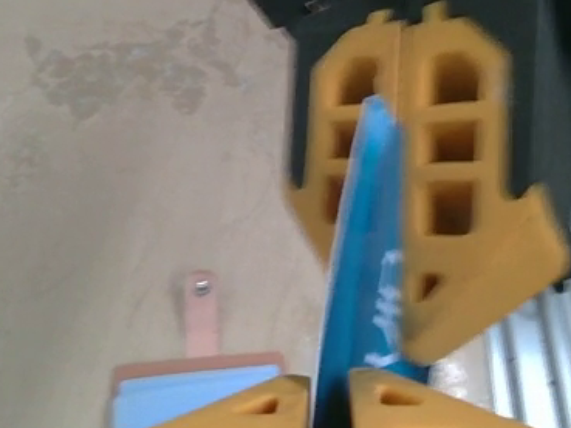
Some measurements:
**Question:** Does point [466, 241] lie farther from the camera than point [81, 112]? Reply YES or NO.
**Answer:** NO

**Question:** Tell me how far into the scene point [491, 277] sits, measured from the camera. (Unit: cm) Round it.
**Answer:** 11 centimeters

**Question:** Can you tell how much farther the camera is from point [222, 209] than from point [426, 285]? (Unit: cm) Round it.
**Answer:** 35 centimeters

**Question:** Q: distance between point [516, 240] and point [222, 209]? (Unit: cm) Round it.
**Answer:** 37 centimeters

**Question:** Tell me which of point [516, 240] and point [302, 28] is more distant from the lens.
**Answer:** point [302, 28]

